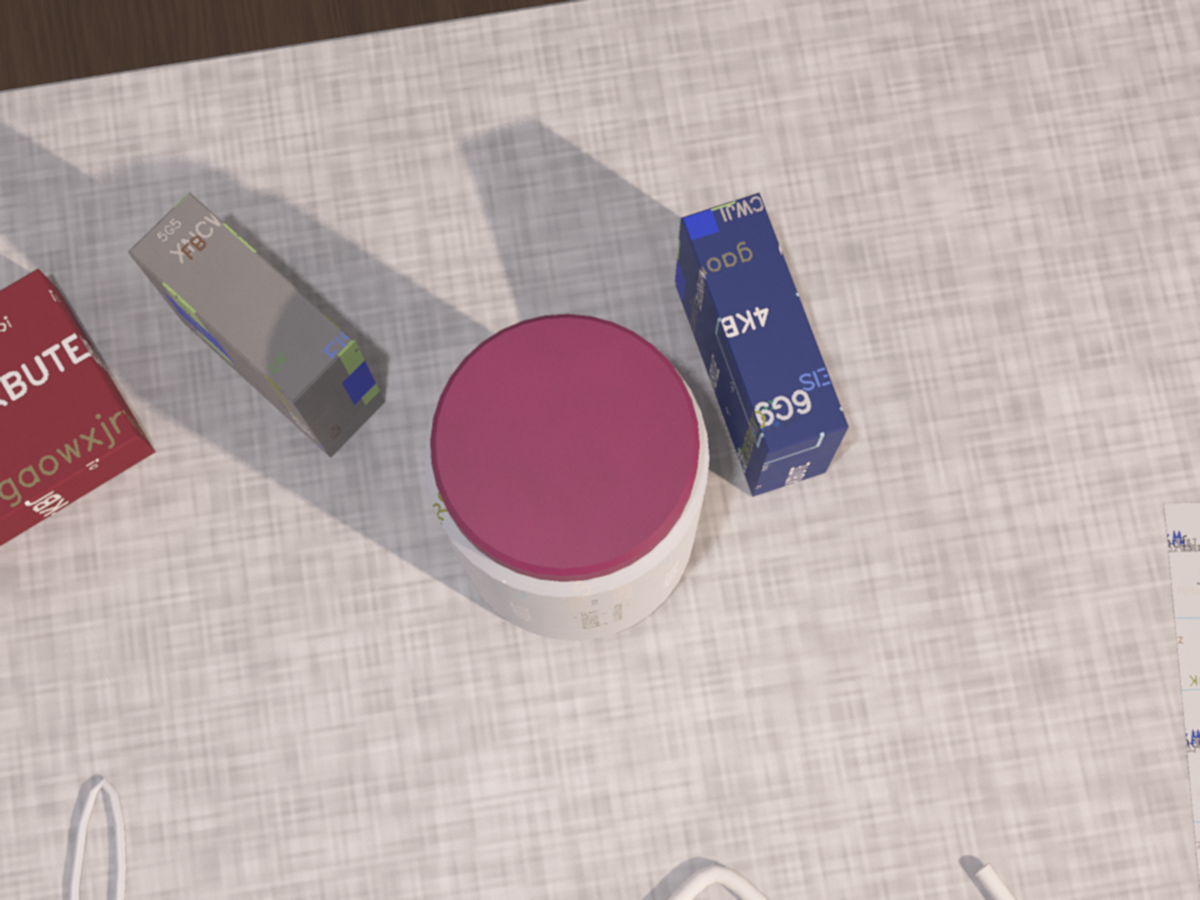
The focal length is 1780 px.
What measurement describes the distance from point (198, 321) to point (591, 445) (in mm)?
163

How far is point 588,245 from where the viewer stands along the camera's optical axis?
69.0cm

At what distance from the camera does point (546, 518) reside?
53.4cm

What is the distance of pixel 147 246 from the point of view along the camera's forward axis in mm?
607

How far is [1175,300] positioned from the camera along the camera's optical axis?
68.2 cm

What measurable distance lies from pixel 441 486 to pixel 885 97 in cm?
27.5

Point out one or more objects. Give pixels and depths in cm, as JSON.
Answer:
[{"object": "jar", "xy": [568, 474], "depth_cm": 53.7}]

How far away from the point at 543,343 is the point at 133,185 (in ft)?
0.771

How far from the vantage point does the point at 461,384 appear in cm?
54.4

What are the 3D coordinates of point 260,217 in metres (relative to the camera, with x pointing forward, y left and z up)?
(0.694, 0.132, 0.091)

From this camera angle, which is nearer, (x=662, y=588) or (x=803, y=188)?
(x=662, y=588)

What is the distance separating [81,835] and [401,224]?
0.256 m

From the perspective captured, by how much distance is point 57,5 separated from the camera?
5.579 feet

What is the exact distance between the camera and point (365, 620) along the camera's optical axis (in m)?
0.657

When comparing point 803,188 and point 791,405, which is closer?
point 791,405

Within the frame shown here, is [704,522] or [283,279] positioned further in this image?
[704,522]

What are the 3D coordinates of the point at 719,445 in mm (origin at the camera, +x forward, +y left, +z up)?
(671, -45, 2)

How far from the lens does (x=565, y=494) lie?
536mm
